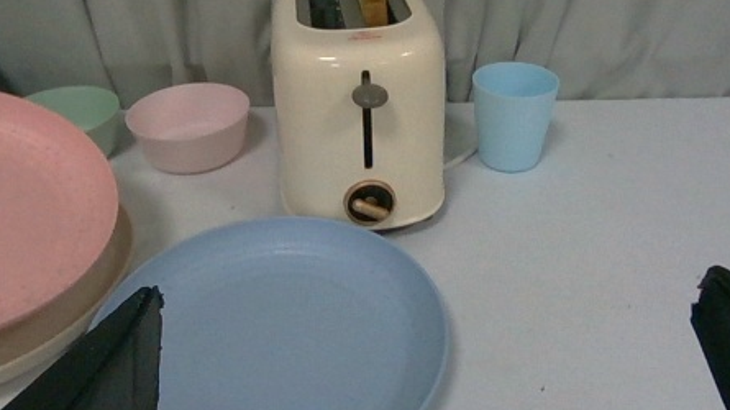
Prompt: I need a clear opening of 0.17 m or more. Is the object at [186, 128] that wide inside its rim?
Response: nope

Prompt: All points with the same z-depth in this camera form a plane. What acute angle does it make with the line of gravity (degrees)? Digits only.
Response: 36

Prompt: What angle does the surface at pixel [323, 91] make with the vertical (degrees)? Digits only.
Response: 7

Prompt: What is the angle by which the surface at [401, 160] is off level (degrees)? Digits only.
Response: 86

